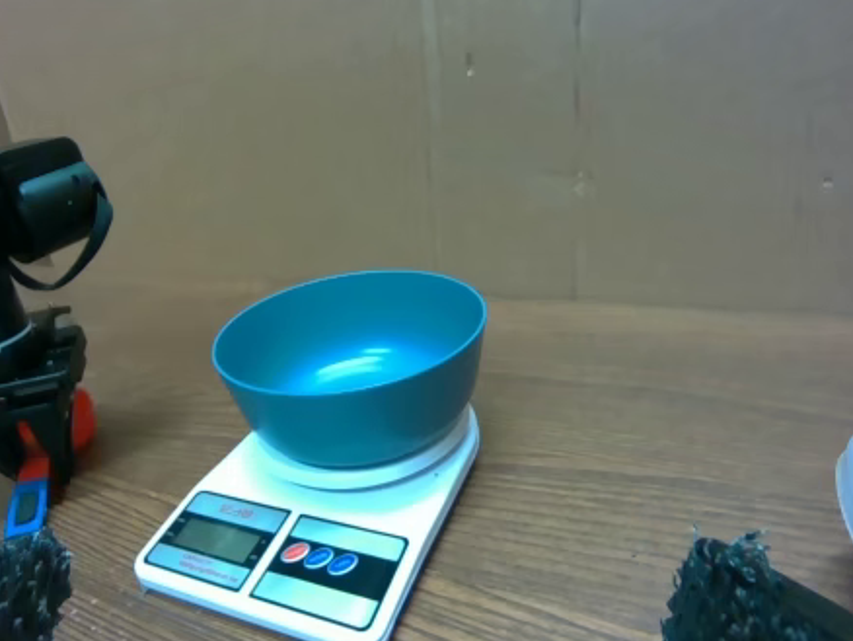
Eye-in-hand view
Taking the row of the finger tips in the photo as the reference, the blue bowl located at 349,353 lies above it.
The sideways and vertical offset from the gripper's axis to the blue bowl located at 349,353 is 2 centimetres to the left and 13 centimetres down.
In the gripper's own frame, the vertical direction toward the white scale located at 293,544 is down.
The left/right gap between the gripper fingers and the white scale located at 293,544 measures 5 centimetres to the left.
